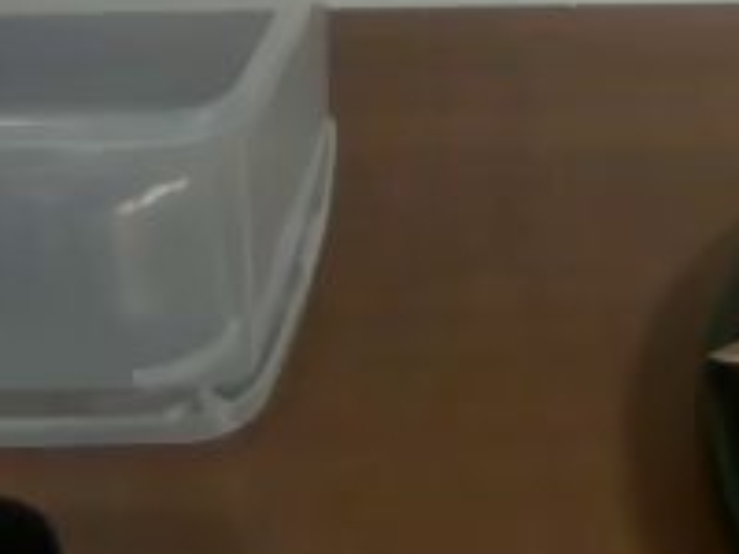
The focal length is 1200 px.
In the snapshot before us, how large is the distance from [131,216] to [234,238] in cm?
2.7

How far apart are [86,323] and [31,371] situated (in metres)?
0.030

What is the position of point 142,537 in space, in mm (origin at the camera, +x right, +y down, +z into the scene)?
(-58, 68, 342)

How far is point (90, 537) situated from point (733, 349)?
0.182 metres

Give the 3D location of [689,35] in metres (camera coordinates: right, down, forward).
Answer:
(0.159, -0.120, 0.575)

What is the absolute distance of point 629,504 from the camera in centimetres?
33.3

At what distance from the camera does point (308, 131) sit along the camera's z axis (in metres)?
0.426

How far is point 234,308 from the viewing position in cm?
35.2

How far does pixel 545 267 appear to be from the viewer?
16.80 inches

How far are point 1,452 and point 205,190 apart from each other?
4.27 inches

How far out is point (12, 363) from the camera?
14.79 inches

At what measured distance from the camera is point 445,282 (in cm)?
42.5

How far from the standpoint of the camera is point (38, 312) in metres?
0.357

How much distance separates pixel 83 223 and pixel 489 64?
279 millimetres

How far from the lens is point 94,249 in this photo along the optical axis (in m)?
0.336

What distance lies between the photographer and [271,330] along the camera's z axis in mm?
387

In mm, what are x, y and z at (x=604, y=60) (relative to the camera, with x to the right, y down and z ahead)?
(112, -103, 557)
